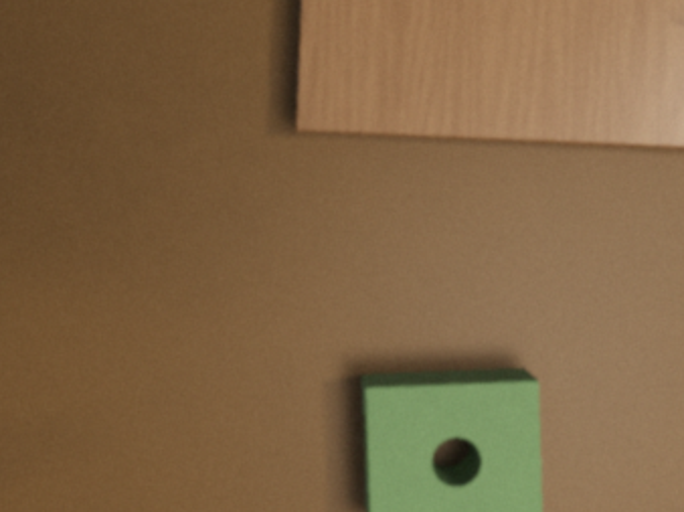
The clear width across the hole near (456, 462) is 18 millimeters.
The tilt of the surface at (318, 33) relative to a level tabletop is 0°.
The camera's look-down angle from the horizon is 83°.
